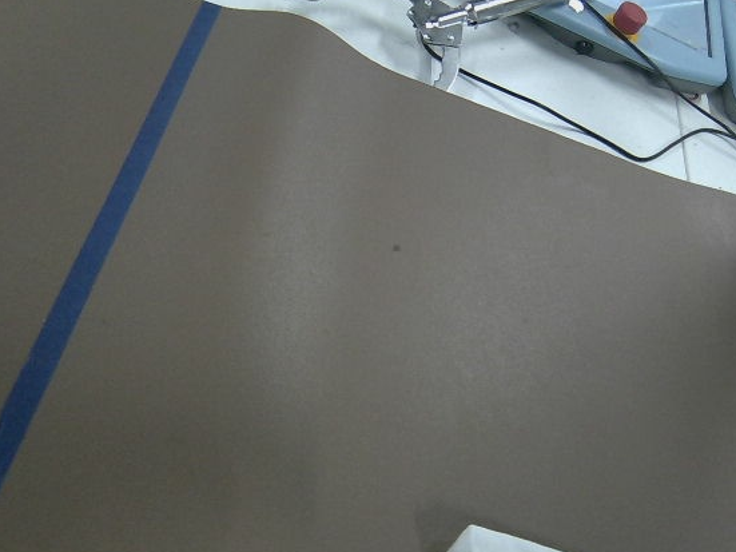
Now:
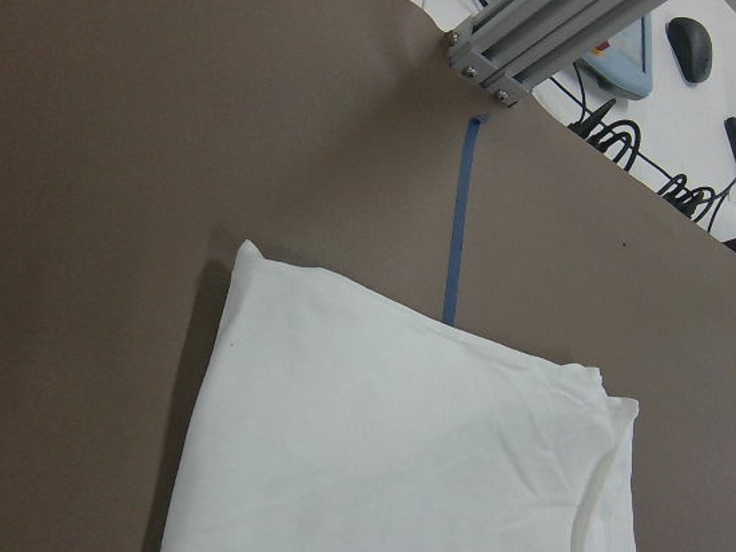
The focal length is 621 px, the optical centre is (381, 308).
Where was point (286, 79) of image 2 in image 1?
[641, 323]
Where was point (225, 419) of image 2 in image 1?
out of view
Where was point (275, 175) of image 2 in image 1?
[664, 445]
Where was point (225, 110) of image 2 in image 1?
[596, 380]
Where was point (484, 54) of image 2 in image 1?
out of view
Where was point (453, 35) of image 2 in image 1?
out of view
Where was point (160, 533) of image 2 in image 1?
out of view
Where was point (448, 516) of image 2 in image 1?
out of view
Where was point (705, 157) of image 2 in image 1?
out of view
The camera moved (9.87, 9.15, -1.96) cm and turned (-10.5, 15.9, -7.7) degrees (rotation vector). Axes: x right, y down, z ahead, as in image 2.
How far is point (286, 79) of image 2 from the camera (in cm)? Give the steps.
Match in image 1: (641, 323)
Lens distortion: small
Corrected for the turn = (641, 323) rotated by (10.5, -15.9, 7.7) degrees = (460, 233)
Parallax in x = 460 − 286 = 174 px
Pixels from centre = 460 − 381 = 79 px
Depth = (focal length × move right − pixels from centre × move ahead) / parallax = (621 × 9.87 − 79 × (-1.96)) / 174 = (6129.27 − (-154.84)) / 174 = 6284.11 / 174 = 36.1 cm
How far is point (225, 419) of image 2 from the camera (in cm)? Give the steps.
Match in image 1: out of view, so can't triangulate
Depth by eye ≈ 29.0 cm
